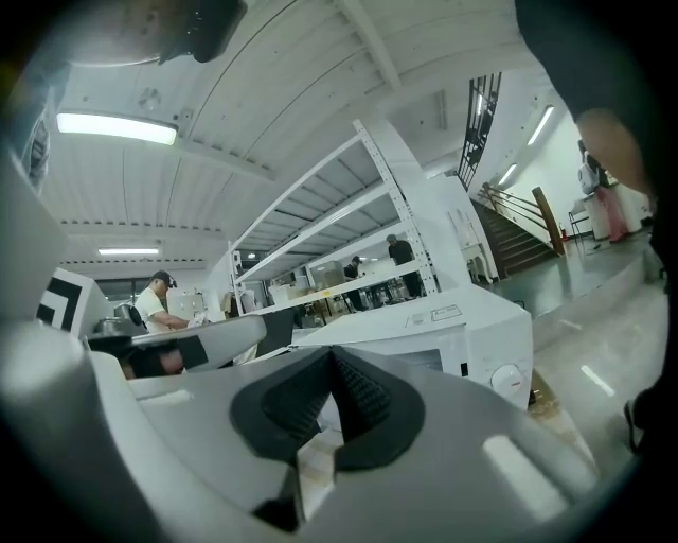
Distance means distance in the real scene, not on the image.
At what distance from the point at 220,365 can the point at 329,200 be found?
5.136 feet

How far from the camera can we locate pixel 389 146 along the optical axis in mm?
1115

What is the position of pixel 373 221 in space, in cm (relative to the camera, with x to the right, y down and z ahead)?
(28.6, -37.4, 119.1)

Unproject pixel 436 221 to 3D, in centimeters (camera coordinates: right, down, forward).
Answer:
(69.3, -33.3, 97.2)

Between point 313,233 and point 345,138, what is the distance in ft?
4.717

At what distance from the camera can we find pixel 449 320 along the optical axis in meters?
0.201

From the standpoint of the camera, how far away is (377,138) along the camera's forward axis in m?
1.165

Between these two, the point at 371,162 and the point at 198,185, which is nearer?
the point at 371,162

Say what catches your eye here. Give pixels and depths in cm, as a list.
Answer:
- microwave [445,329]: 18.9 cm

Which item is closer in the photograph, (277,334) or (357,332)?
(357,332)

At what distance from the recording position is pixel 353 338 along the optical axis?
0.276 m

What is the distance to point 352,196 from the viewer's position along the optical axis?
149.5 cm

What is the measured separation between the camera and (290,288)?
67.27 inches

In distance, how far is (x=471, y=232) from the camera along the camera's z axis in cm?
229.1

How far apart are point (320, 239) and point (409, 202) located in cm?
73.3

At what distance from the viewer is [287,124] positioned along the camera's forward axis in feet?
4.551

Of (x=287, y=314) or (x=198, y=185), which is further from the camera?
(x=198, y=185)

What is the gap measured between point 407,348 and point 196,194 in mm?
2991
